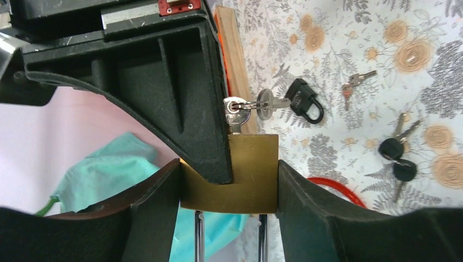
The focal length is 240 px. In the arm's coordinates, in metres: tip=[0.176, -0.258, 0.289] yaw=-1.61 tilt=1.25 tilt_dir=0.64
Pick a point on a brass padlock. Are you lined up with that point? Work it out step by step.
Brass padlock: at (246, 196)
Where the gripper would land, going straight down: (434, 145)
Gap right in the picture ≈ 0.023 m, after correcting for the viewing angle (in raw pixels, the point is left of the landing spot)
Gap up in the picture ≈ -0.015 m
Picture right, in the arm's axes = (cos(yaw), sin(yaw)) = (cos(-1.61), sin(-1.61)) = (-0.039, -0.999)
Picture up, in the arm's axes = (-sin(yaw), cos(yaw)) = (0.999, -0.039)
Move = gap right × picture right + gap up × picture up = 0.023 × (-0.039, -0.999) + (-0.015) × (0.999, -0.039) = (-0.016, -0.022) m
Goal = tip + move = (0.176, -0.258) + (-0.016, -0.022) = (0.160, -0.280) m
Distance to move = √((-0.016)² + (-0.022)²) = 0.027 m
Lined up (within 0.02 m)? 0.027 ≥ 0.02, so no
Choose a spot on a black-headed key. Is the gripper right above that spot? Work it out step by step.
Black-headed key: at (405, 169)
Where the gripper would land, going straight down: (434, 145)
Gap right in the picture ≈ -0.027 m
Gap up in the picture ≈ -0.033 m
Picture right, in the arm's axes = (cos(yaw), sin(yaw)) = (cos(-1.61), sin(-1.61)) = (-0.039, -0.999)
Picture up, in the arm's axes = (-sin(yaw), cos(yaw)) = (0.999, -0.039)
Move = gap right × picture right + gap up × picture up = -0.027 × (-0.039, -0.999) + (-0.033) × (0.999, -0.039) = (-0.032, 0.028) m
Goal = tip + move = (0.176, -0.258) + (-0.032, 0.028) = (0.144, -0.230) m
Distance to move = √((-0.032)² + 0.028²) = 0.043 m
Lined up (within 0.02 m)? 0.043 ≥ 0.02, so no
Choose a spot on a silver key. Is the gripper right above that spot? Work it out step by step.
Silver key: at (357, 78)
Where the gripper would land, going straight down: (434, 145)
Gap right in the picture ≈ -0.096 m
Gap up in the picture ≈ 0.095 m
Picture right, in the arm's axes = (cos(yaw), sin(yaw)) = (cos(-1.61), sin(-1.61)) = (-0.039, -0.999)
Picture up, in the arm's axes = (-sin(yaw), cos(yaw)) = (0.999, -0.039)
Move = gap right × picture right + gap up × picture up = -0.096 × (-0.039, -0.999) + 0.095 × (0.999, -0.039) = (0.099, 0.092) m
Goal = tip + move = (0.176, -0.258) + (0.099, 0.092) = (0.275, -0.166) m
Distance to move = √(0.099² + 0.092²) = 0.135 m
Lined up (within 0.02 m)? 0.135 ≥ 0.02, so no
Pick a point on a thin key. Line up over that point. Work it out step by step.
Thin key: at (348, 90)
Where the gripper would land, going straight down: (434, 145)
Gap right in the picture ≈ -0.114 m
Gap up in the picture ≈ 0.080 m
Picture right, in the arm's axes = (cos(yaw), sin(yaw)) = (cos(-1.61), sin(-1.61)) = (-0.039, -0.999)
Picture up, in the arm's axes = (-sin(yaw), cos(yaw)) = (0.999, -0.039)
Move = gap right × picture right + gap up × picture up = -0.114 × (-0.039, -0.999) + 0.080 × (0.999, -0.039) = (0.084, 0.111) m
Goal = tip + move = (0.176, -0.258) + (0.084, 0.111) = (0.260, -0.147) m
Distance to move = √(0.084² + 0.111²) = 0.139 m
Lined up already (within 0.02 m)? 0.139 ≥ 0.02, so no
